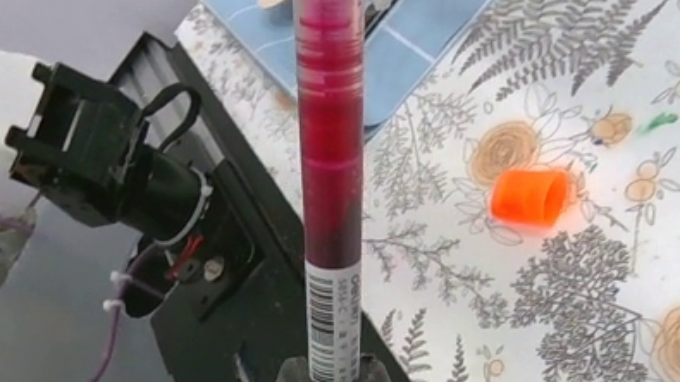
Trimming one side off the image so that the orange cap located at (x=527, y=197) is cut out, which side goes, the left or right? right
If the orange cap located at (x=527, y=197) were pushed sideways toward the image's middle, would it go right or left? left
